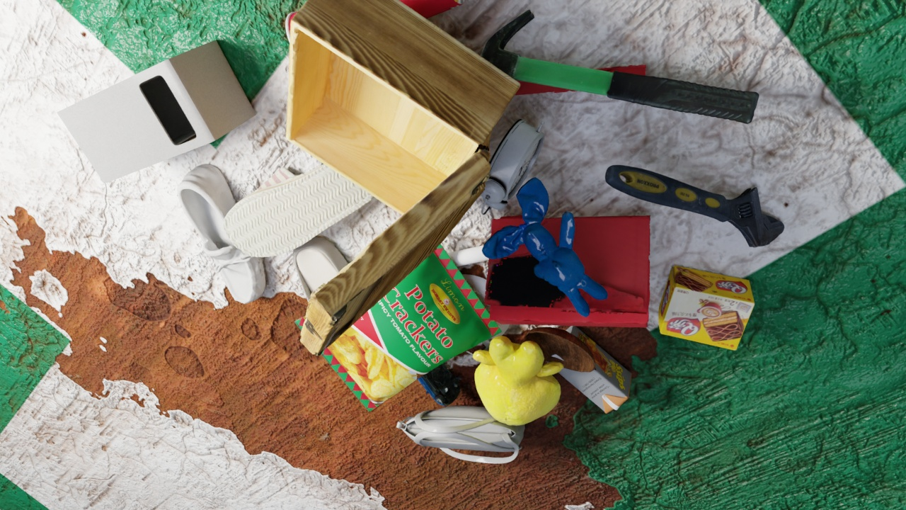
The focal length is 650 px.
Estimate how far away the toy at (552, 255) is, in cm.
78.7
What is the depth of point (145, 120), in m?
0.88
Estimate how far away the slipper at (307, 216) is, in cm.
99.3
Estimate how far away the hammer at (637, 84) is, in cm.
75.3
